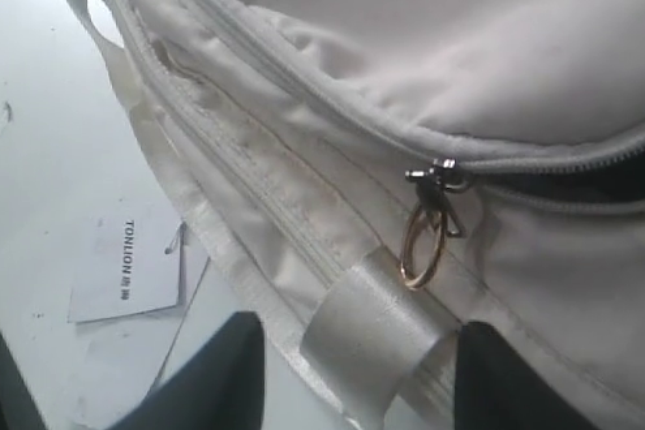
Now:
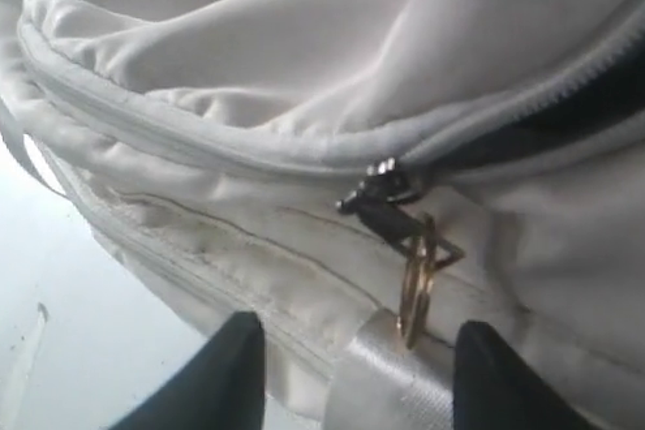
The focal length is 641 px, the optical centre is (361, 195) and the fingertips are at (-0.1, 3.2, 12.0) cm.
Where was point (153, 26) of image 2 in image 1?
out of view
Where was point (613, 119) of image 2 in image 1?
[597, 198]
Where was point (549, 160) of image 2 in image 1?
[549, 206]
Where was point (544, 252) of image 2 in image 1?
[516, 254]
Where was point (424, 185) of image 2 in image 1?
[467, 185]
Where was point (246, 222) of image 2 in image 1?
[287, 136]
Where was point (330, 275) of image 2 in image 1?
[348, 206]
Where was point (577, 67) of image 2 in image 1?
[595, 156]
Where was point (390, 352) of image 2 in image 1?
[384, 278]
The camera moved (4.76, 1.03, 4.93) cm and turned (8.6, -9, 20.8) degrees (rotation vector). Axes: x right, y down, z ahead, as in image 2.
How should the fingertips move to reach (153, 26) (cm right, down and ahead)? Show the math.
Match in image 1: out of view, so can't triangulate
Depth ≈ 21.0 cm
Right of the camera = (x - centre x) × depth / focal length = (153 - 361) × 21.0 / 641 = -6.8 cm
Down from the camera = (y - centre y) × depth / focal length = (26 - 195) × 21.0 / 641 = -5.5 cm
From the fingertips = (right, down, depth) - fingertips = (-6.8, -5.5, 21.0) - (-0.1, 3.2, 12.0) = (-6.7, -8.7, 9.0) cm
Would closing now pinch that exact spot? no
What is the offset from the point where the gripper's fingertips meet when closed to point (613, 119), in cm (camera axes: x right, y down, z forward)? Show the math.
Match in image 1: (597, 198)
Lens distortion: small
Corrected for the turn = (597, 198) rotated by (-8.6, 9, -20.8) degrees = (720, 187)
Shift in x = 720 - 613 = 107 px
Pixels from centre = 720 - 361 = 359 px
Depth = (focal length × move right - pixels from centre × move ahead) / shift = (641 × 4.76 - 359 × 4.93) / 107 = (3051.16 - 1769.87) / 107 = 1281.29 / 107 = 12.0 cm
Right of the camera = (x - centre x) × depth / focal length = (613 - 361) × 12.0 / 641 = 4.7 cm
Down from the camera = (y - centre y) × depth / focal length = (119 - 195) × 12.0 / 641 = -1.4 cm
From the fingertips = (right, down, depth) - fingertips = (4.7, -1.4, 12.0) - (-0.1, 3.2, 12.0) = (4.8, -4.6, 0.0) cm
Would closing now pinch that exact spot? no
